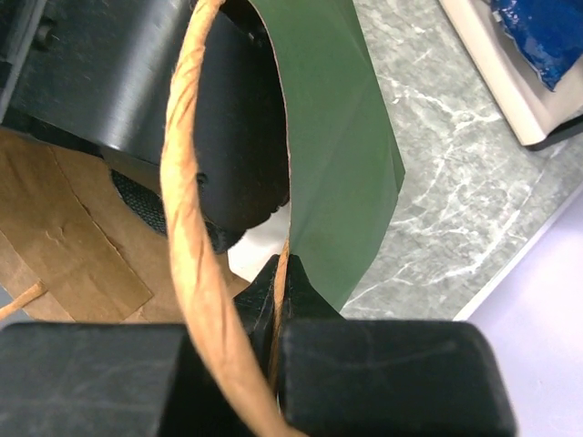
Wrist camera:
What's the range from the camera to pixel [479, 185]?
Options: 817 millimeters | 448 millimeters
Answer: 448 millimeters
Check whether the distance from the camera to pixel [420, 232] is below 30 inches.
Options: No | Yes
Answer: Yes
